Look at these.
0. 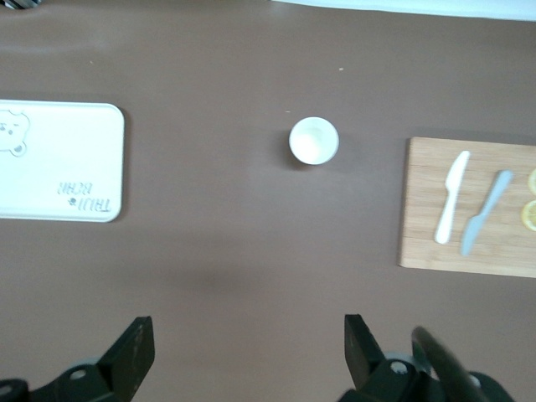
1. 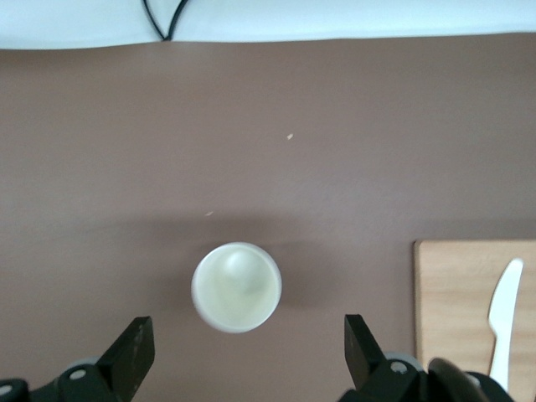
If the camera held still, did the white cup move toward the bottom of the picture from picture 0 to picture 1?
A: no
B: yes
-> B
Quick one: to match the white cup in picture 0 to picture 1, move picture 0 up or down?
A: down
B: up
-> A
